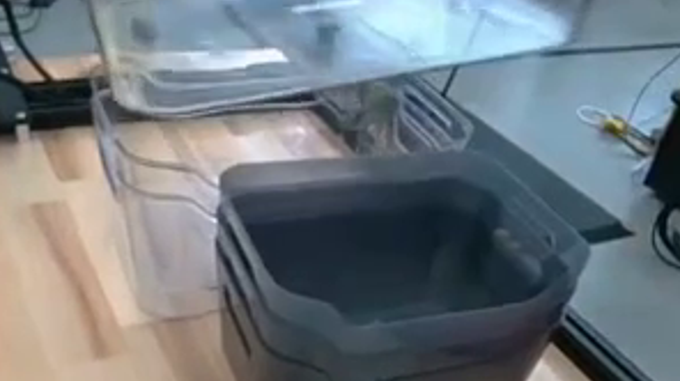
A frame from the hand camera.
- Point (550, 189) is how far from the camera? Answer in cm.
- 255.4 centimeters
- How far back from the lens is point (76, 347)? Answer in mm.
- 481 millimeters
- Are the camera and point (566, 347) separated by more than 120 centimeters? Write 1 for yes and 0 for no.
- 0
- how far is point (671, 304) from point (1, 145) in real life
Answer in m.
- 1.887 meters
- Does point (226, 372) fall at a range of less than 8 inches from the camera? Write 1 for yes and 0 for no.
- 0
